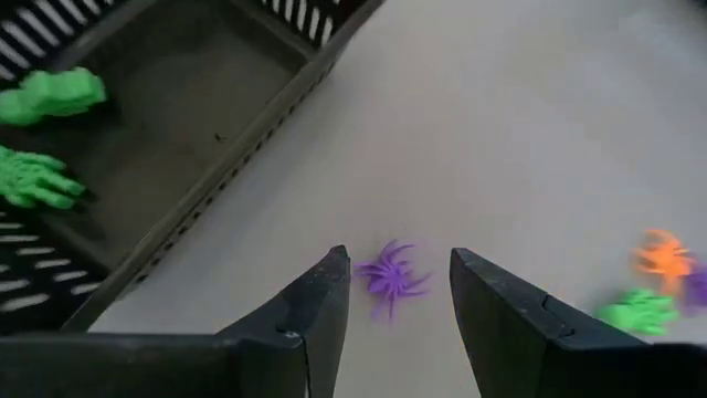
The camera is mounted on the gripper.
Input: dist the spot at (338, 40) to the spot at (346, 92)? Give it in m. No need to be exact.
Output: 0.05m
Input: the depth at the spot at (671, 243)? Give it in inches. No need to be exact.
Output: 7in
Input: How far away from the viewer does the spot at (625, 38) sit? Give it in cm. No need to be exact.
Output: 21cm
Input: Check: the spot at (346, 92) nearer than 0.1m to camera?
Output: no
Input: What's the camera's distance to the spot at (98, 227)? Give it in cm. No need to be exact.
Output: 13cm
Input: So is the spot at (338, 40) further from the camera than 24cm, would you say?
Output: no
